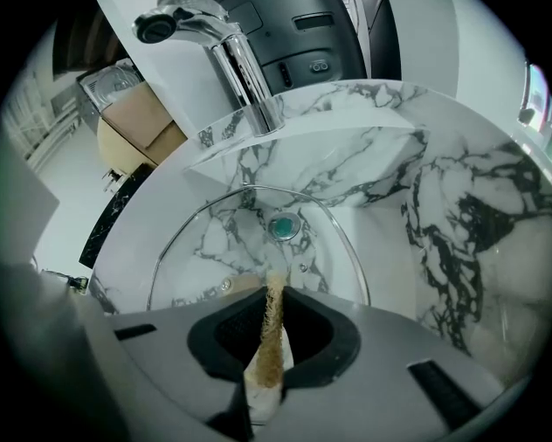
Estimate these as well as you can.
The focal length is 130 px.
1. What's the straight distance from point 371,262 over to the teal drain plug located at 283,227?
Approximately 14.2cm.
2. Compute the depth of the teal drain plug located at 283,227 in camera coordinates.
Depth: 22.4cm.
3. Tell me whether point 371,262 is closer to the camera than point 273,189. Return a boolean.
true
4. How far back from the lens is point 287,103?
The depth is 15.8cm.
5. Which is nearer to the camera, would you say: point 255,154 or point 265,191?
Point 255,154 is nearer the lens.
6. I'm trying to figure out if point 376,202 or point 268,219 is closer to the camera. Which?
Point 376,202 is closer to the camera.
